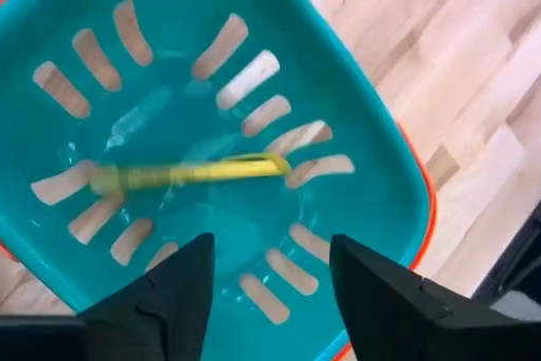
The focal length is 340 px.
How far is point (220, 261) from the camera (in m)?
0.251
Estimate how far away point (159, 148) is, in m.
0.233
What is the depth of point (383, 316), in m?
0.075
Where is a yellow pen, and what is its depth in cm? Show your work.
Location: (189, 172)
Opposite edges: (89, 180), (289, 165)
Size in the image = sqrt((289 - 89)^2 + (180 - 165)^2) = 201 px
Real size: about 13.8 cm
Depth = focal length * real size / size in the image = 340 * 13.8 / 201 = 23.3 cm
